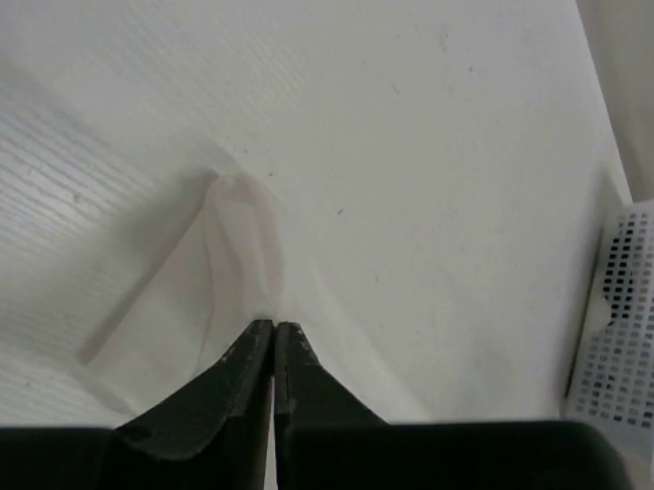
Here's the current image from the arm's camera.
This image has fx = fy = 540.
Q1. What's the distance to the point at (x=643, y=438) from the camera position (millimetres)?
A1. 558 millimetres.

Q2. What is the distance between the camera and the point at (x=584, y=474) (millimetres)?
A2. 32 millimetres.

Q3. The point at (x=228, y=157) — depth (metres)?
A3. 0.232 metres.

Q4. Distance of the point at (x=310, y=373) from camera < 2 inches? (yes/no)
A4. No.

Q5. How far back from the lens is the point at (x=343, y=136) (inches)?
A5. 11.4 inches.

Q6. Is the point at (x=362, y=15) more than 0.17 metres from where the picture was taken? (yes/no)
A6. Yes.

